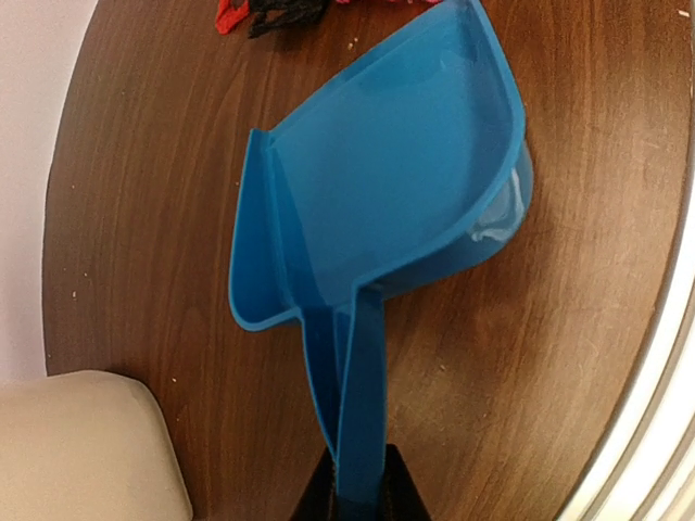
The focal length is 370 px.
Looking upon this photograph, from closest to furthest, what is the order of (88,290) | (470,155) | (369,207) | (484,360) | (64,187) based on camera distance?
(470,155) < (369,207) < (484,360) < (88,290) < (64,187)

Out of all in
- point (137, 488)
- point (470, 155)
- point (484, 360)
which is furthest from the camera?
point (137, 488)

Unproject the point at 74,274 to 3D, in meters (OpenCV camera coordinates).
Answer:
(-0.358, 0.003, 0.369)

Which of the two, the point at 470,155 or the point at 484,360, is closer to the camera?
the point at 470,155

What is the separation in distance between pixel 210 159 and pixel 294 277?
0.504ft

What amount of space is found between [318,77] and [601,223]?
171mm

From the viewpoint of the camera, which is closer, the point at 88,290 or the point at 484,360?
the point at 484,360

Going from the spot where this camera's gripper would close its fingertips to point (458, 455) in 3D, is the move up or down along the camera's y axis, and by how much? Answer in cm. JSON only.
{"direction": "down", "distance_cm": 4.4}

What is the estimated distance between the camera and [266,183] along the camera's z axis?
0.517ft

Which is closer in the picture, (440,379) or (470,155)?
(470,155)

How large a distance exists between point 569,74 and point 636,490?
0.211 metres

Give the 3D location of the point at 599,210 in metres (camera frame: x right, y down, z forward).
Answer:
(0.108, -0.027, 0.136)

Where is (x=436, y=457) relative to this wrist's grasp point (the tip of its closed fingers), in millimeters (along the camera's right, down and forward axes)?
(42, 47, 84)

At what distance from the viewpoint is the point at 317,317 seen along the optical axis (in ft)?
0.314

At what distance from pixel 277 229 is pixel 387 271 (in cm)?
8.1

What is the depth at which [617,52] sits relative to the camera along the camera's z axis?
0.123m

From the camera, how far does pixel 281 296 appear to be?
136 mm

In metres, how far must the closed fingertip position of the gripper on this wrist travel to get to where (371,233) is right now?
0.068

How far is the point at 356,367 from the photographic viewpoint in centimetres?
7.7

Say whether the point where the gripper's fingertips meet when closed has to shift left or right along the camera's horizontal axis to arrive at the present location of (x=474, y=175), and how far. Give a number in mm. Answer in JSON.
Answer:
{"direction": "right", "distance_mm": 30}

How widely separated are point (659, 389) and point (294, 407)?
20.5cm

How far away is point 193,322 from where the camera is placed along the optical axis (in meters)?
0.254

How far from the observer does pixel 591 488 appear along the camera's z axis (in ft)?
0.455

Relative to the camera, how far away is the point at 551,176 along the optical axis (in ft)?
0.477

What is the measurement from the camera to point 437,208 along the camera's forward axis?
9.8cm

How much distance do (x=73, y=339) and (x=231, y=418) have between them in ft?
1.070

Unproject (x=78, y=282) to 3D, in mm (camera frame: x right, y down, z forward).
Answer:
(-343, 14, 363)
